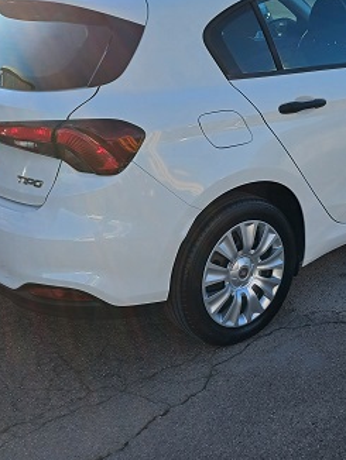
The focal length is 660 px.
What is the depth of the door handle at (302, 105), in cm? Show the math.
Endpoints: (278, 110), (326, 101)
Physical size ≈ 19.7 cm
Size in pixels = √((326 − 278)² + (110 − 101)²) = 49 px
Depth = focal length × physical size / size in pixels = 660 × 19.7 / 49 = 265.3 cm
